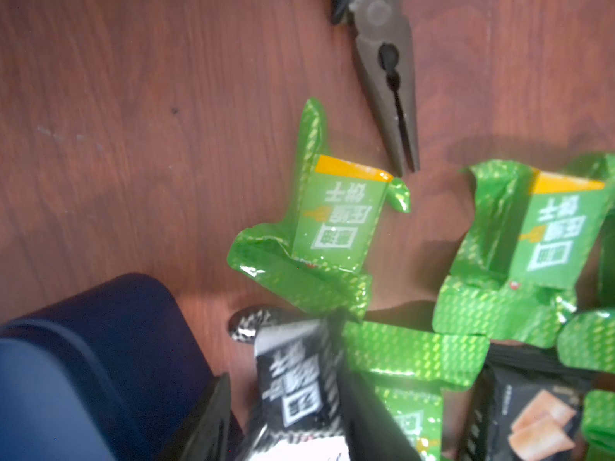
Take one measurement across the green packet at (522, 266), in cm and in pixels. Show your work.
Physical size ≈ 7.2 cm
Opposite edges: (504, 339), (546, 171)
Size in pixels = √((546 − 504)² + (339 − 171)²) = 173 px
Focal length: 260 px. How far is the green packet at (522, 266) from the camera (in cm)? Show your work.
Depth = focal length × physical size / size in pixels = 260 × 7.2 / 173 = 10.8 cm
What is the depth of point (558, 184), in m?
0.104
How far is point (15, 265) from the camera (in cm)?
13.7
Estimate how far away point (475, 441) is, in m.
0.129
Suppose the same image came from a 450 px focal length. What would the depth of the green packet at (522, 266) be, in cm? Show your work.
Depth = focal length × physical size / size in pixels = 450 × 7.2 / 173 = 18.7 cm
